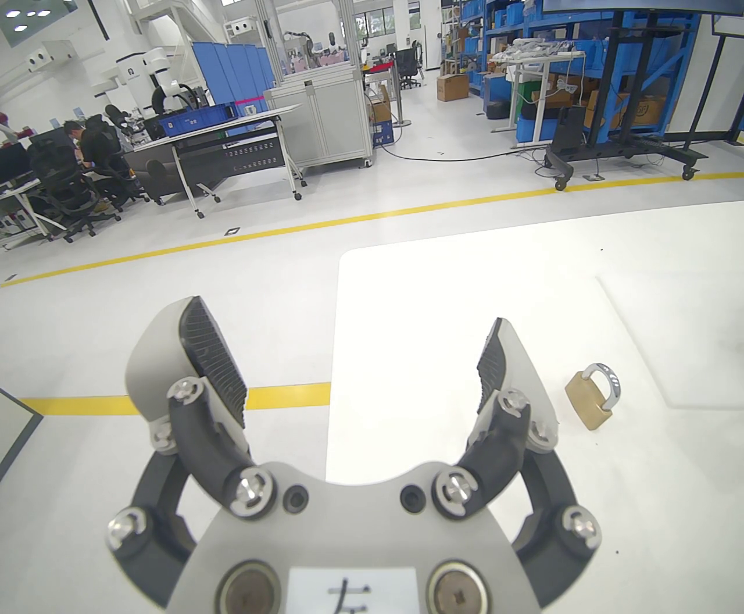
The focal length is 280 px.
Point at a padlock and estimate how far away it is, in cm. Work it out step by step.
Position in the image: (589, 397)
Edge pixels: (581, 371), (610, 416)
Apparent size = √((610 - 581)² + (416 - 371)²) = 54 px
Physical size ≈ 4.4 cm
Depth = focal length · physical size / apparent size = 280 · 4.4 / 54 = 22.8 cm
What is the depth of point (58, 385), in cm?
148.6
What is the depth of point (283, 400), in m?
1.187
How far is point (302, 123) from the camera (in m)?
2.919
